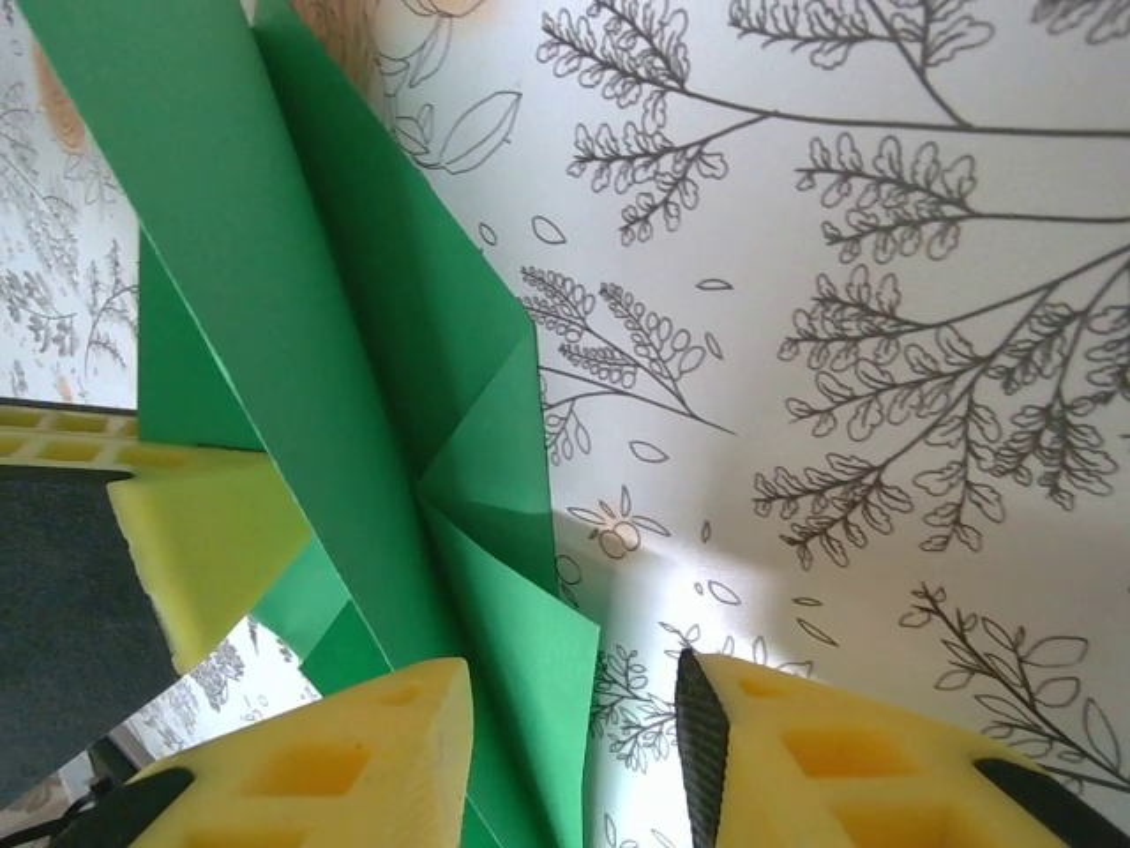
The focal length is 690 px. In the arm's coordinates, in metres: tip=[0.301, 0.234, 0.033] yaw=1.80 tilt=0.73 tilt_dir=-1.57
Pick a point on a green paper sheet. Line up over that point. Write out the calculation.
Green paper sheet: at (320, 269)
Where the gripper would land: (670, 615)
Error right in the picture: about -0.063 m
Error up in the picture: about 0.054 m
Picture right, in the arm's axes = (cos(yaw), sin(yaw)) = (cos(1.80), sin(1.80)) = (-0.227, 0.974)
Picture up, in the arm's axes = (-sin(yaw), cos(yaw)) = (-0.974, -0.227)
Move = error right * picture right + error up * picture up = -0.063 * (-0.227, 0.974) + 0.054 * (-0.974, -0.227) = (-0.038, -0.074) m
Goal = tip + move = (0.301, 0.234) + (-0.038, -0.074) = (0.263, 0.160) m
Distance to move = sqrt((-0.038)^2 + (-0.074)^2) = 0.083 m
Lined up before moving (within 0.02 m)? 0.083 >= 0.02, so no
